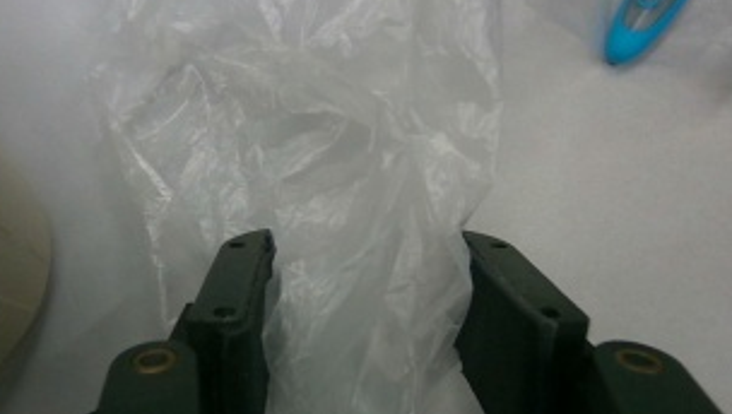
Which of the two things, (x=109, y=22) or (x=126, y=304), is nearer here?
(x=126, y=304)

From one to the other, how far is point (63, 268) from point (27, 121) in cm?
4.0

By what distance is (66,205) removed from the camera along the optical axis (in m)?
0.114

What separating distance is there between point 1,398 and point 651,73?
172 mm

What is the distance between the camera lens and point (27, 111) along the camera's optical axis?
121mm

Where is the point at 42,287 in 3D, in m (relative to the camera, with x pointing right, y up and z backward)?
(-0.068, -0.017, -0.103)

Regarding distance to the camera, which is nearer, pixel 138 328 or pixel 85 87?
pixel 138 328

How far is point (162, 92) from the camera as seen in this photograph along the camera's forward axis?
0.372 feet

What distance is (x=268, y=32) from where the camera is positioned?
0.125 metres

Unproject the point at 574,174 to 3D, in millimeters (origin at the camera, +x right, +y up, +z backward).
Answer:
(50, 8, -131)

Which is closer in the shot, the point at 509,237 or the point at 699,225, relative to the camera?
the point at 509,237

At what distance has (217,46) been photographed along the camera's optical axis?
4.77 inches

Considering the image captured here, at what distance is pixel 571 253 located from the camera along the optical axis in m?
0.123

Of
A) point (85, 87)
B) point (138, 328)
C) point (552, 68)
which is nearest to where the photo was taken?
point (138, 328)

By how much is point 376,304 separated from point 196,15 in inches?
3.21

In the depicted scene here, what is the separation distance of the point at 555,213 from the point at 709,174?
0.135ft

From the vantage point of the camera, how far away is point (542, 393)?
7.1cm

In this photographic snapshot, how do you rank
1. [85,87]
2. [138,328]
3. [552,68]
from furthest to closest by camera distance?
[552,68] > [85,87] > [138,328]

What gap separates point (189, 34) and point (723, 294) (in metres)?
0.135

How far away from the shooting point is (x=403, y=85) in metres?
0.120

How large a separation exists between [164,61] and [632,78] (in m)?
0.117

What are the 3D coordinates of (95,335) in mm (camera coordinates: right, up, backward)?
(-57, -27, -104)

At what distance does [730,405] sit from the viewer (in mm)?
113
